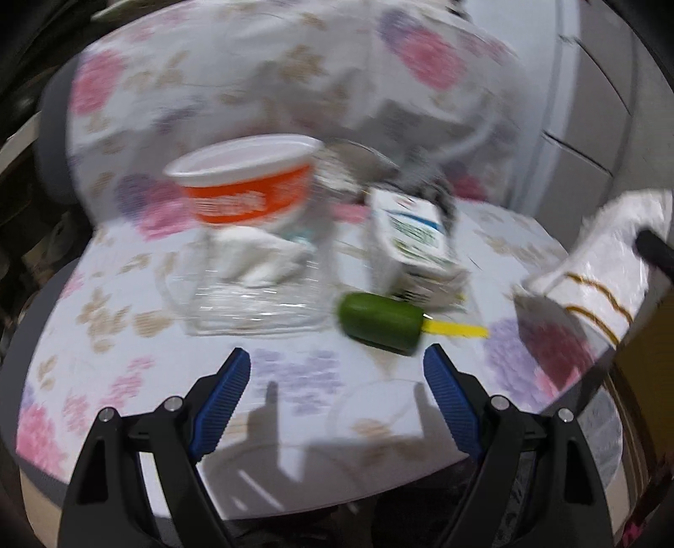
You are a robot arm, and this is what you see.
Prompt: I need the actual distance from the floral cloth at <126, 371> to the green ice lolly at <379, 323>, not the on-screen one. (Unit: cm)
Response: 19.9 centimetres

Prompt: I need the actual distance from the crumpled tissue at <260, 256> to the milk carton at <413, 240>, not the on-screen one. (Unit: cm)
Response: 12.0 centimetres

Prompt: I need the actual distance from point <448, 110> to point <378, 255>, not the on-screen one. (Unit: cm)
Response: 30.9 centimetres

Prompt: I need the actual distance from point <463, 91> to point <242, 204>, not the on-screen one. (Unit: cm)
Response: 37.6 centimetres

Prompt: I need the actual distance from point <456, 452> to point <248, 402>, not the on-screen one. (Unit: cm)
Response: 13.2 centimetres

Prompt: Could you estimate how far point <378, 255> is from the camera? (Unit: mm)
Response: 182 millimetres

